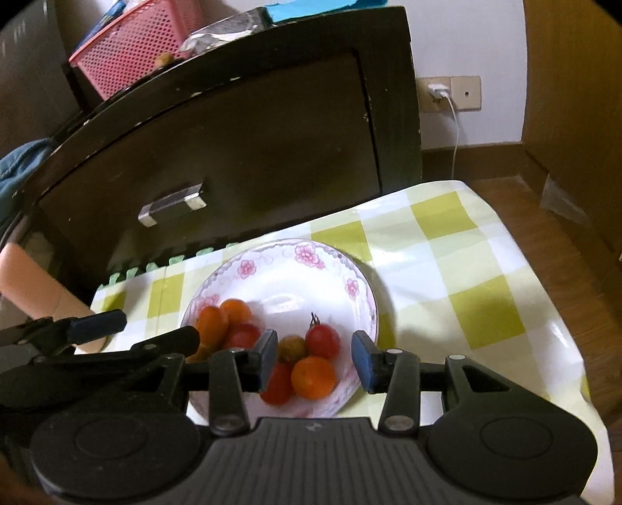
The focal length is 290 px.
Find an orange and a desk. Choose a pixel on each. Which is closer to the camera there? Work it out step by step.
Orange: at (313, 378), depth ~ 19.6 cm
Desk: at (467, 280), depth ~ 23.3 cm
Depths: 19.6 < 23.3
Answer: orange
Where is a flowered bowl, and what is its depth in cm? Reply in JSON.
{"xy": [342, 268], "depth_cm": 25.2}
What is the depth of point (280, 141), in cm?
25.6
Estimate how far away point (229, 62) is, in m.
0.188
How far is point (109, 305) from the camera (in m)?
0.354
